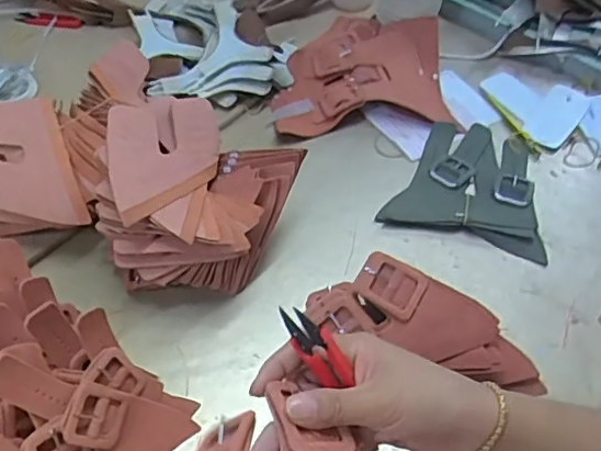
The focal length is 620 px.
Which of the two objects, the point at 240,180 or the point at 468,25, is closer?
the point at 240,180

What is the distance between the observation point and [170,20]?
0.90 meters

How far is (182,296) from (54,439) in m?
0.20

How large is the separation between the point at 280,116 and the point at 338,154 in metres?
0.10

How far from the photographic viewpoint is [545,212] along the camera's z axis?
70.3 centimetres

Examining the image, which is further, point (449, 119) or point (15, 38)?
point (15, 38)

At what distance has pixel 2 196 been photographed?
60.9 cm

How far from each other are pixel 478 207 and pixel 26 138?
1.588ft

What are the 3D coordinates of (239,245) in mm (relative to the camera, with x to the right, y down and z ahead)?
(-55, 18, 560)

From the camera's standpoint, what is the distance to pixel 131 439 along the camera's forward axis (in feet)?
1.68

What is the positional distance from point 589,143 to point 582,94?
7.5 cm

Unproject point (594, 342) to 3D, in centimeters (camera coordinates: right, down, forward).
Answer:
(28.4, 11.3, 61.0)

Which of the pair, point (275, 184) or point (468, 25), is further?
point (468, 25)

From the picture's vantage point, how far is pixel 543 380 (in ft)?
1.89

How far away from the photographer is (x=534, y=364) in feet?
1.92

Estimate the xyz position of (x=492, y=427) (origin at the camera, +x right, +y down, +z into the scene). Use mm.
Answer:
(112, 118, 364)

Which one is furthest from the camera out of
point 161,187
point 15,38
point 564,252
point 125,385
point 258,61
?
point 15,38

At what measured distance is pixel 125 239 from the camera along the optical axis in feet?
1.83

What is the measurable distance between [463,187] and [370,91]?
172 millimetres

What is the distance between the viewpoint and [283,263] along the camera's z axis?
0.66 metres

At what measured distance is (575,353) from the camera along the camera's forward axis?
23.61 inches

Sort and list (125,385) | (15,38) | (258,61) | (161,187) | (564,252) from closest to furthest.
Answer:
(125,385) < (161,187) < (564,252) < (258,61) < (15,38)

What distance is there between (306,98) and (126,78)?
0.772ft
